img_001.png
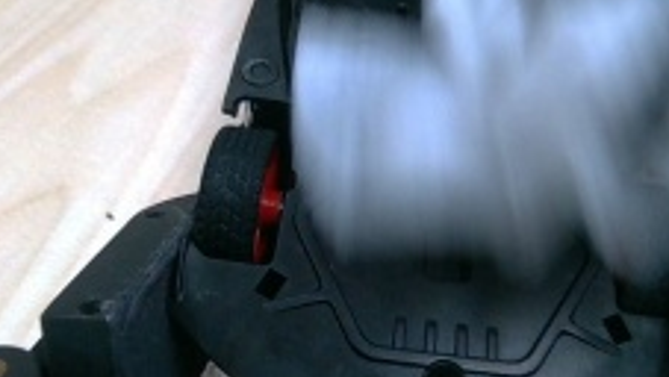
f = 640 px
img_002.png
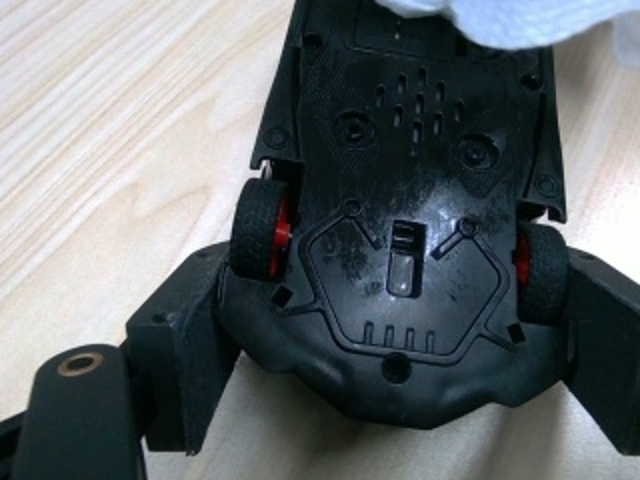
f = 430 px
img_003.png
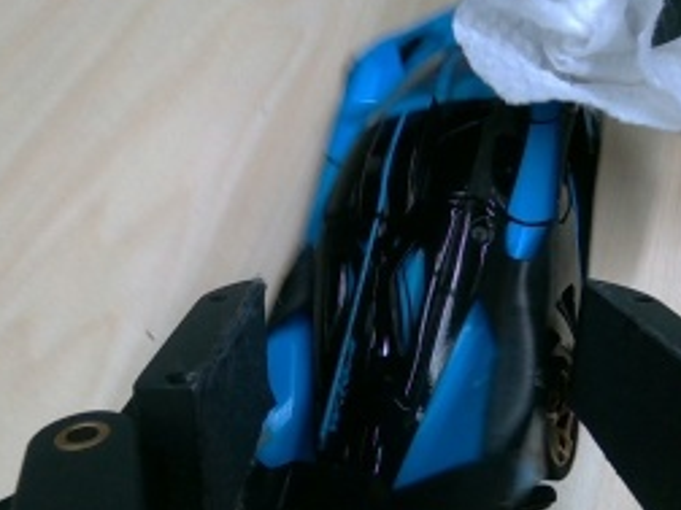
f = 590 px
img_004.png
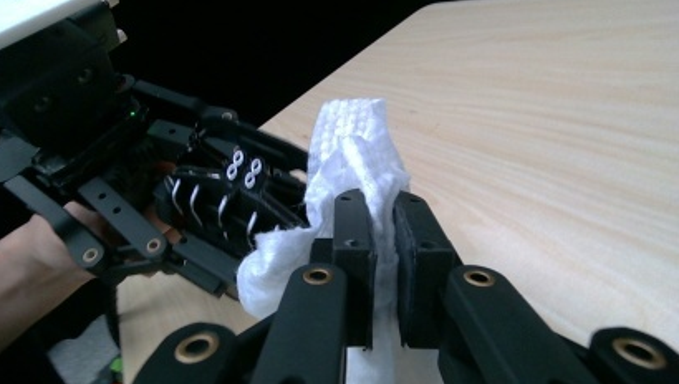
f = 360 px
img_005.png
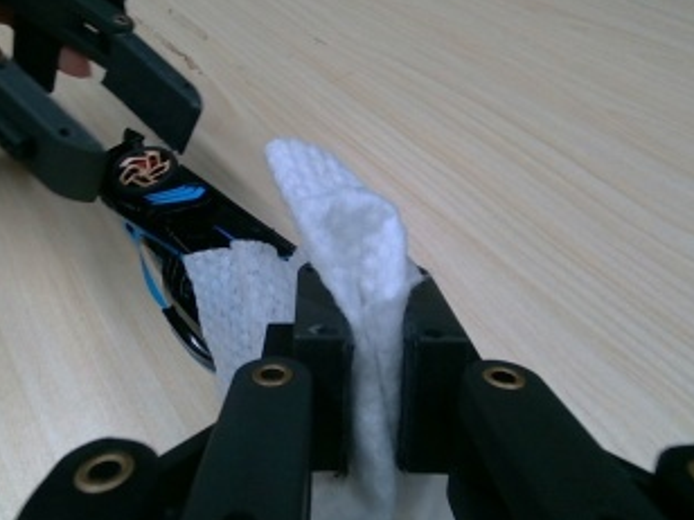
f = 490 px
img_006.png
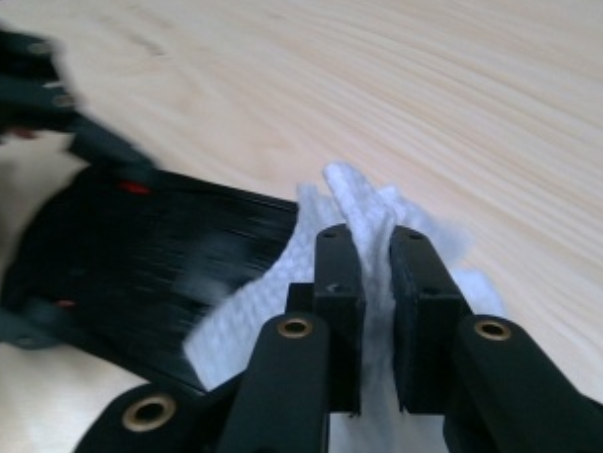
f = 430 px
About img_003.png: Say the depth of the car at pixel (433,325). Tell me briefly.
I'd estimate 110mm.

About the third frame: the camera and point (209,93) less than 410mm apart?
Yep.

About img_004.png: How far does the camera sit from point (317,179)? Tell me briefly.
130mm or so.

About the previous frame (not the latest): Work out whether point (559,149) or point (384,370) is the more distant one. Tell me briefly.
My answer is point (559,149).

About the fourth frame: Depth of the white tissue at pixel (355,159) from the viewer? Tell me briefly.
It's about 119mm away.

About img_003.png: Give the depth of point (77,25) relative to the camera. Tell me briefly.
It's 207mm away.

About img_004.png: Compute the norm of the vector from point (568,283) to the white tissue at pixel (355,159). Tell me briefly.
They're about 141mm apart.

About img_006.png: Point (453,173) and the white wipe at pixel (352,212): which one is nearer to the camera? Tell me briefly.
The white wipe at pixel (352,212) is in front.

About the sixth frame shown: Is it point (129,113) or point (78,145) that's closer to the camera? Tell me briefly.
Closer: point (78,145)

